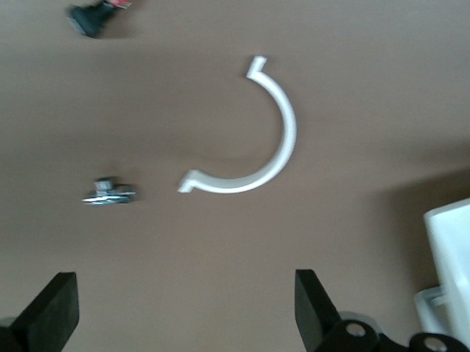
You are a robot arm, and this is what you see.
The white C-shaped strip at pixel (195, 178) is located 12.1 inches from the end effector's fingertips.
